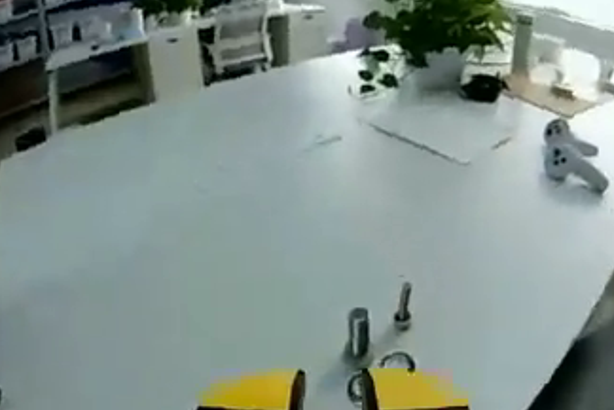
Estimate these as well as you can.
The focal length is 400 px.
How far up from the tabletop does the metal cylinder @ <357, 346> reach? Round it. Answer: 7 cm.
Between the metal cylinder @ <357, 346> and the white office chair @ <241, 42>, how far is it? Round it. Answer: 297 cm.
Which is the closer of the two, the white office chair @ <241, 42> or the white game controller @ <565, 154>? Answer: The white game controller.
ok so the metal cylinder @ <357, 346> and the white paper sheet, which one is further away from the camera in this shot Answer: The white paper sheet.
